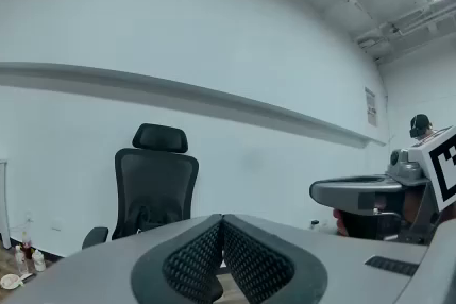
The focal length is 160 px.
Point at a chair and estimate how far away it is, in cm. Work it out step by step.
Pixel: (151, 184)
Edge pixels: (116, 180), (194, 183)
Apparent span = √((194 - 116)² + (183 - 180)²) = 78 px
Actual span ≈ 47.2 cm
Depth = focal length · actual span / apparent span = 160 · 47.2 / 78 = 96.8 cm
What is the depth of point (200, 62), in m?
1.022
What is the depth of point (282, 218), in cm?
130.2
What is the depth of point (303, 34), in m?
1.434
